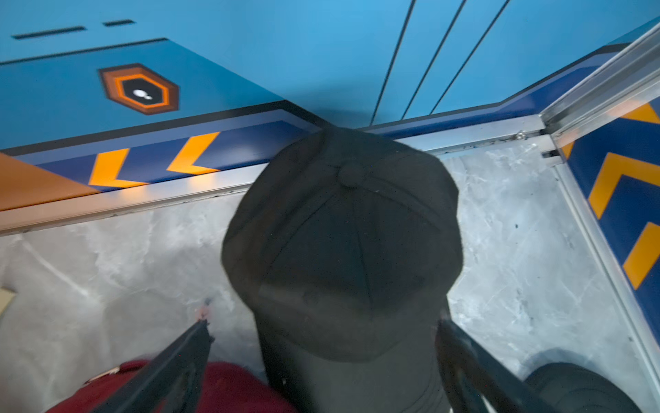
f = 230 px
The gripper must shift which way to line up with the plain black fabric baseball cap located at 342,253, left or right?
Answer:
Right
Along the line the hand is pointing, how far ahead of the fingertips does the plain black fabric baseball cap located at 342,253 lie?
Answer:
0.047 metres
